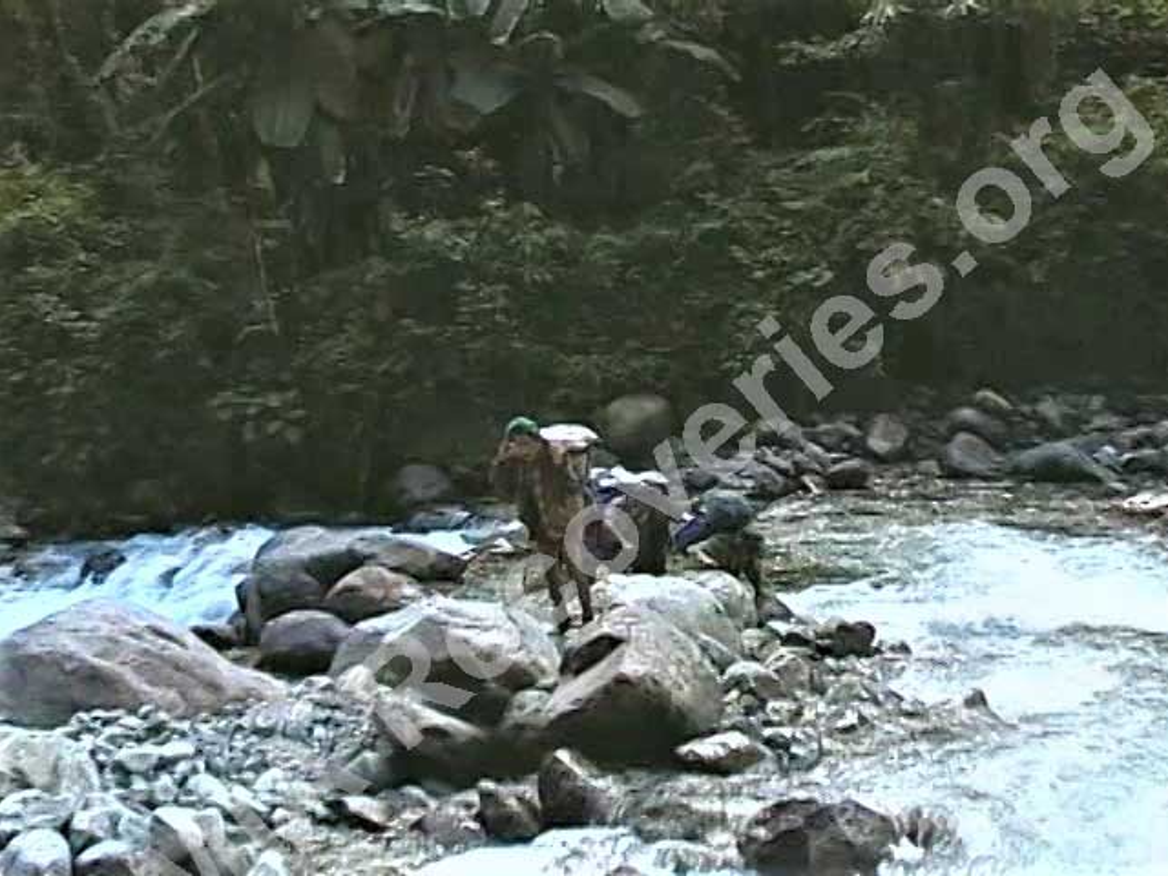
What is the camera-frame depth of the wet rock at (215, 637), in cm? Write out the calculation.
Edge pixels: (191, 625), (239, 646)
True size parallel to the image plane ≈ 24.5 cm
Size in the image = √((239 − 191)² + (646 − 625)²) = 52 px
Focal length ≈ 1650 px
Distance from the camera = focal length × true size ÷ size in the image = 1650 × 24.5 ÷ 52 = 777.4 cm
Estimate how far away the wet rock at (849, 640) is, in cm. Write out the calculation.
Edge pixels: (814, 638), (876, 638)
True size parallel to the image plane ≈ 24.7 cm
Size in the image = 876 − 814 = 62 px
Distance from the camera = focal length × true size ÷ size in the image = 1650 × 24.7 ÷ 62 = 657.3 cm
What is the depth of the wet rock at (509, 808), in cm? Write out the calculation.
Edge pixels: (476, 812), (540, 812)
True size parallel to the image plane ≈ 19.5 cm
Size in the image = 540 − 476 = 64 px
Distance from the camera = focal length × true size ÷ size in the image = 1650 × 19.5 ÷ 64 = 502.7 cm
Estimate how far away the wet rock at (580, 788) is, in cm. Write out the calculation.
Edge pixels: (536, 788), (611, 788)
True size parallel to the image plane ≈ 23.1 cm
Size in the image = 611 − 536 = 75 px
Distance from the camera = focal length × true size ÷ size in the image = 1650 × 23.1 ÷ 75 = 508.2 cm
